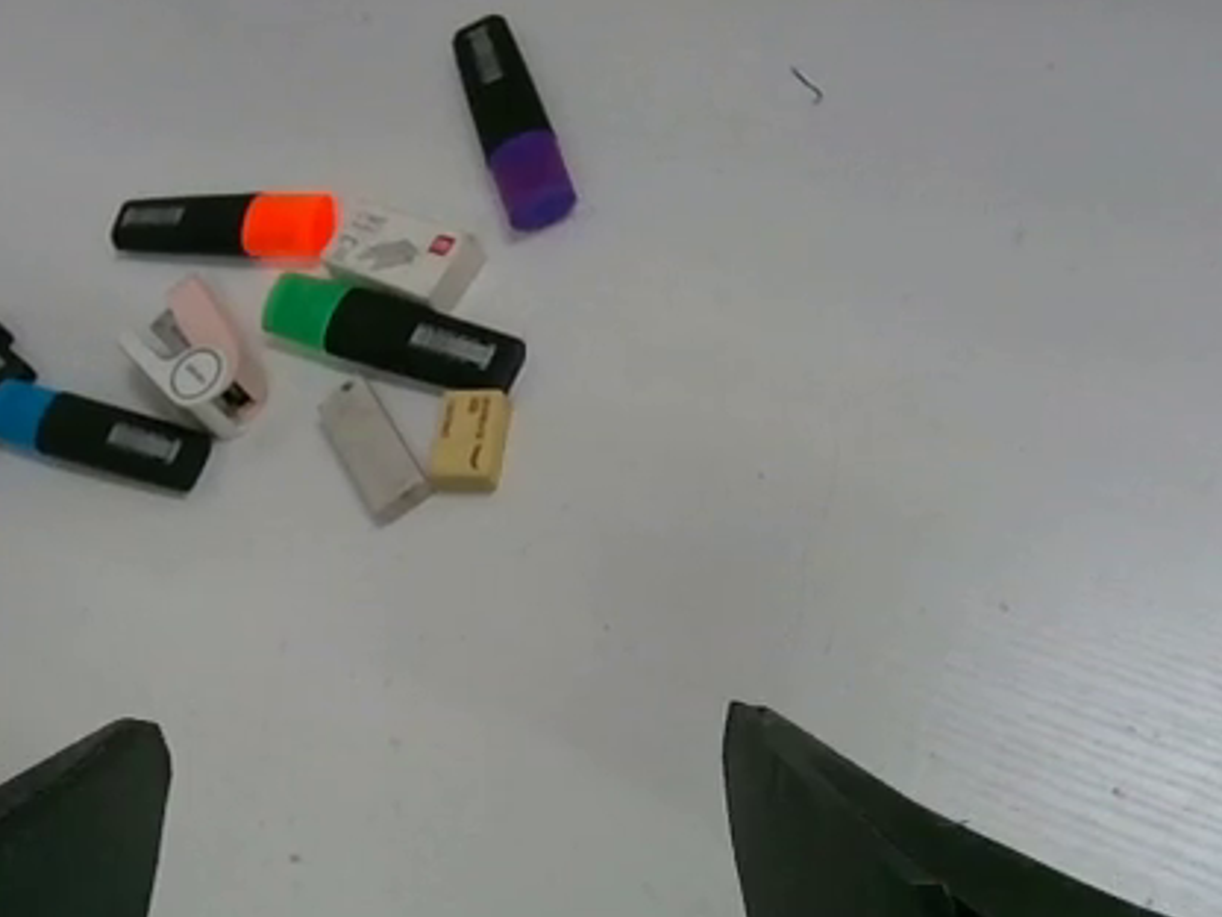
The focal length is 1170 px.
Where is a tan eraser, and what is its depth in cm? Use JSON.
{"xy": [474, 418], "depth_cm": 39.0}
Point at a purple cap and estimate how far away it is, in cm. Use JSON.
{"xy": [527, 166], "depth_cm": 41.7}
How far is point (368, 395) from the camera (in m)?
0.41
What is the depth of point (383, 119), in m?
0.47
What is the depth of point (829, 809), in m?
0.10
